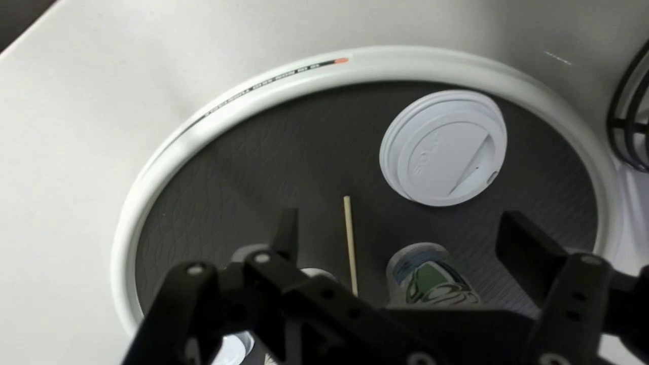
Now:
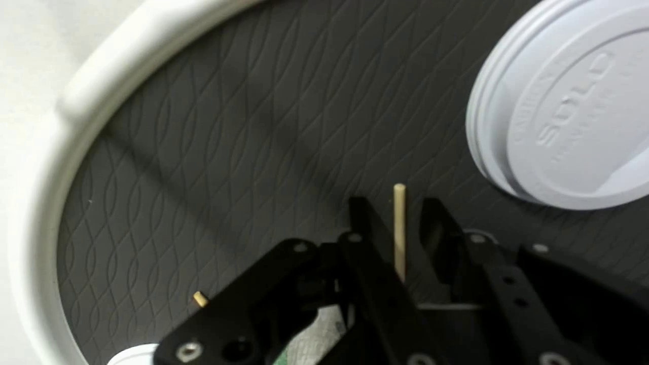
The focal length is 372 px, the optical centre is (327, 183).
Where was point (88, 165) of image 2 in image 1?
[165, 193]
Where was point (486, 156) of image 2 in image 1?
[391, 181]
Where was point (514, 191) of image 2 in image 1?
[408, 198]
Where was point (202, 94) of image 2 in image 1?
[234, 152]
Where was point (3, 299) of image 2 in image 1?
[88, 282]
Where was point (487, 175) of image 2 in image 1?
[395, 190]
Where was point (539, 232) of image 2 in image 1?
[429, 219]
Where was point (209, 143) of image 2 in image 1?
[237, 178]
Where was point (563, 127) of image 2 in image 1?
[424, 166]
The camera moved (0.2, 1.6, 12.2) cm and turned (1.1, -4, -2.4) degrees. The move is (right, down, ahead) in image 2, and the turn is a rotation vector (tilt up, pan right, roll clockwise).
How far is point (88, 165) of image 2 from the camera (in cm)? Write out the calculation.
Same point in image 1: (165, 193)
Lens distortion: small
Corrected for the turn = (165, 193) rotated by (-1.1, 4, 2.4) degrees = (195, 194)
Disparity in x = 195 - 88 = 107 px
Pixels from centre = 195 - 327 = -132 px
Depth = (focal length * move right - pixels from centre * move ahead) / disparity = (372 * 0.2 - (-132) * 12.2) / 107 = (74.4 - (-1610.4)) / 107 = 1684.8 / 107 = 15.7 cm
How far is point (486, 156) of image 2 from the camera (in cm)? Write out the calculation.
Same point in image 1: (391, 181)
Lens distortion: small
Corrected for the turn = (391, 181) rotated by (-1.1, 4, 2.4) degrees = (418, 191)
Disparity in x = 418 - 486 = -68 px
Pixels from centre = 418 - 327 = 91 px
Depth = (focal length * move right - pixels from centre * move ahead) / disparity = (372 * 0.2 - 91 * 12.2) / (-68) = (74.4 - 1110.2) / (-68) = -1035.8 / (-68) = 15.2 cm
